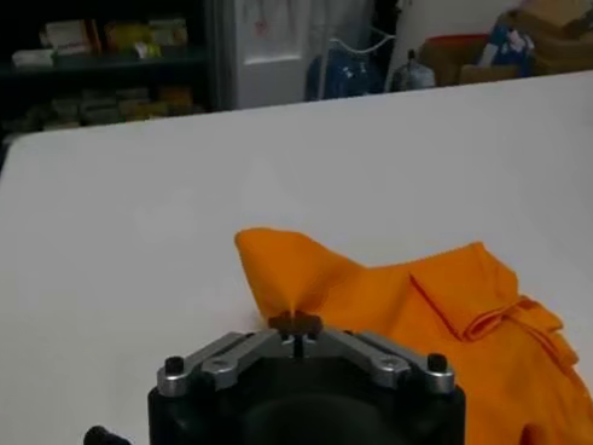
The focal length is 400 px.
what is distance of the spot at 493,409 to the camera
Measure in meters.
0.279
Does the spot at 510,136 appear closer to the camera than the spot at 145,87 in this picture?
Yes
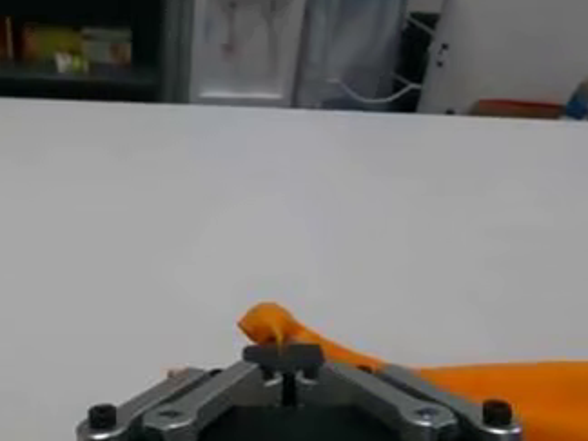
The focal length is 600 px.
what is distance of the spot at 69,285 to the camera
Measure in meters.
0.349
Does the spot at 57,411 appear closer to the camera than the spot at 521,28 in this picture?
Yes
